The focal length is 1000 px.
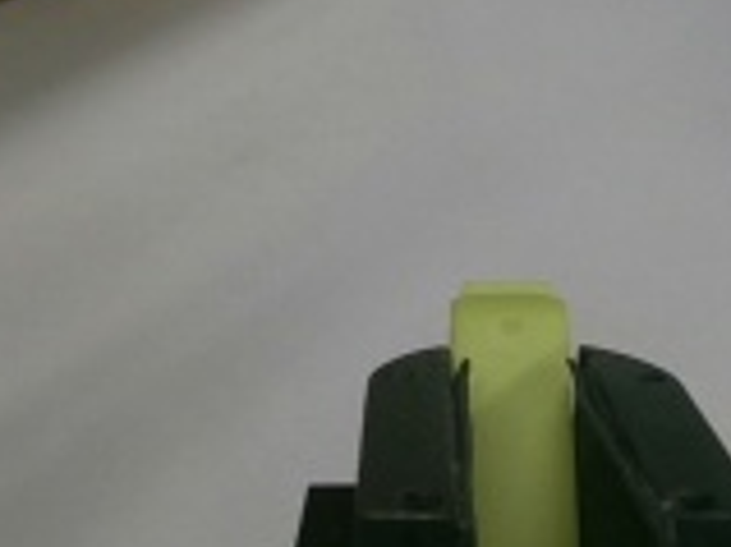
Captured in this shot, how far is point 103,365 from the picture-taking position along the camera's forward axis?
226 millimetres

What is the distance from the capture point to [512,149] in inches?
10.95

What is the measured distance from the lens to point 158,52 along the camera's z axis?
11.47 inches

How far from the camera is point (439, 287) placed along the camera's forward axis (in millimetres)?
246

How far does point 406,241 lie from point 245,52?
0.081 m

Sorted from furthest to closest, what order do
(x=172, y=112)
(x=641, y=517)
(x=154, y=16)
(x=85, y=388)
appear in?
(x=154, y=16), (x=172, y=112), (x=85, y=388), (x=641, y=517)

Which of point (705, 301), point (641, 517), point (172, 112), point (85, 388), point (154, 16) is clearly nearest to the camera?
point (641, 517)

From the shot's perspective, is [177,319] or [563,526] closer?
[563,526]

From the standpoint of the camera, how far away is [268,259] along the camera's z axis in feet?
0.814

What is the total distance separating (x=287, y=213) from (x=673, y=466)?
18.9cm

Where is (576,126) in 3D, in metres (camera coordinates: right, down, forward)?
(0.060, -0.041, 0.285)

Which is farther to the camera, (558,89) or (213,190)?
(558,89)

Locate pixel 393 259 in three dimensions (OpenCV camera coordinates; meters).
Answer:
(0.007, -0.003, 0.251)

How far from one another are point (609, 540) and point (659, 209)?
20.1 centimetres

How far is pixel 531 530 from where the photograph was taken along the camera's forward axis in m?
0.087

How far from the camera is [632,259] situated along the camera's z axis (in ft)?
0.841

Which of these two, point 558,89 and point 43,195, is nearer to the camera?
point 43,195

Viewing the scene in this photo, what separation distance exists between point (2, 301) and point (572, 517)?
0.592ft

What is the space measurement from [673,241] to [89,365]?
0.150 m

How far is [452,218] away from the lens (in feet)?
0.856

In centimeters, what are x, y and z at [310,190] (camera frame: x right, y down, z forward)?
(-1.4, -2.1, 26.3)

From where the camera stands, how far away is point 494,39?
30.7 centimetres
